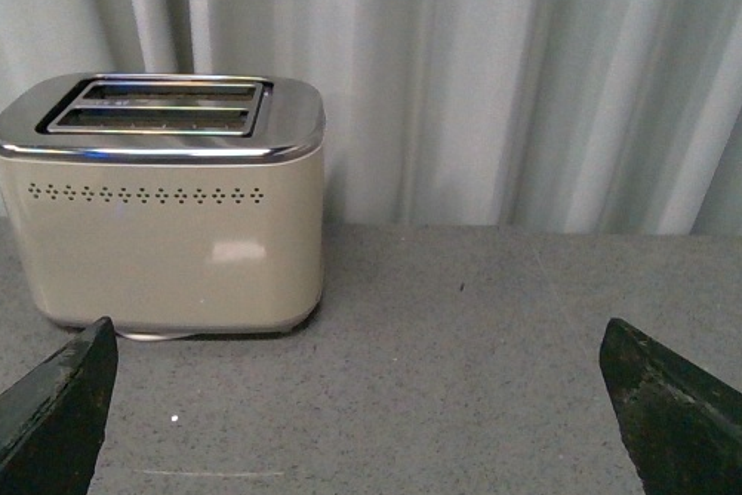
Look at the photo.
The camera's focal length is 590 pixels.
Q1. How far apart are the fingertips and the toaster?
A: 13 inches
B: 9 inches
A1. A

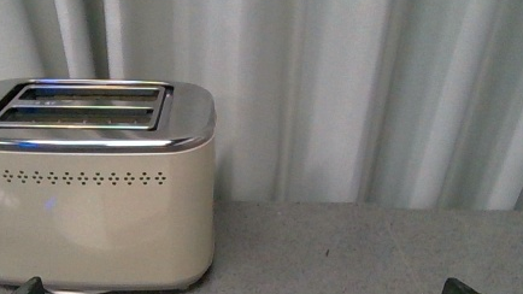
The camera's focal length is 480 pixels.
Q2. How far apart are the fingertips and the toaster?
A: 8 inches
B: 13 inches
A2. B

